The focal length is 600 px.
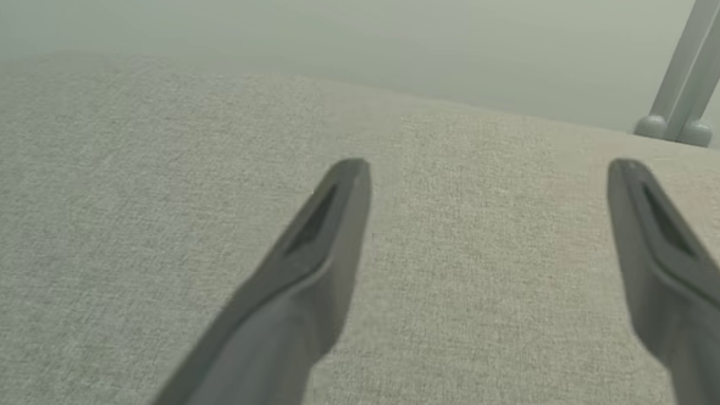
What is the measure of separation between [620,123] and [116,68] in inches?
24.15

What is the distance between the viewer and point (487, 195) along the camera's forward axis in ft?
1.157

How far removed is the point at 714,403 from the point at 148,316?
24.7 cm

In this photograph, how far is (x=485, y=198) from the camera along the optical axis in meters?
0.350

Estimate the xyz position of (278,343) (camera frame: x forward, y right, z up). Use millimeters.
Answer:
(76, -9, -17)

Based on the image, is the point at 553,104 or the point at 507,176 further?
the point at 553,104

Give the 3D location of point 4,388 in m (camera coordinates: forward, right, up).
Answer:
(0.247, -0.129, -0.068)

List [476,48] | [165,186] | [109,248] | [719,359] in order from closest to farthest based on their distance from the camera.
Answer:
1. [719,359]
2. [109,248]
3. [165,186]
4. [476,48]

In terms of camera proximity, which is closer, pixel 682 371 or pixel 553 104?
pixel 682 371

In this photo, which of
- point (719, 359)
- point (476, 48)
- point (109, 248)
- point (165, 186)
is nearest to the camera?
point (719, 359)

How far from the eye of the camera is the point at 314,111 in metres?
0.420

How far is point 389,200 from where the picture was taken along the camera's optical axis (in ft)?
1.121

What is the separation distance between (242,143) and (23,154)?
0.115 m

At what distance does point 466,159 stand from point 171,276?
0.189 metres

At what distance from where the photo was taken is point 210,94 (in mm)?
431

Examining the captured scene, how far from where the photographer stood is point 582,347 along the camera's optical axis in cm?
26.8

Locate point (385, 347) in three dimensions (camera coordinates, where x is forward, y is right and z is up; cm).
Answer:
(26.5, 1.2, -6.2)

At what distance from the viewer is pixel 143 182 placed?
0.343 meters

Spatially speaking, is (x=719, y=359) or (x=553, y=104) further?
(x=553, y=104)

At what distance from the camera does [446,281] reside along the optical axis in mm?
295

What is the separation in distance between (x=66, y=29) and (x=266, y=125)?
0.540 m

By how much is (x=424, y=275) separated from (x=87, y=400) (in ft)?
0.477

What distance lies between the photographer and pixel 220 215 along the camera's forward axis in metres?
0.324
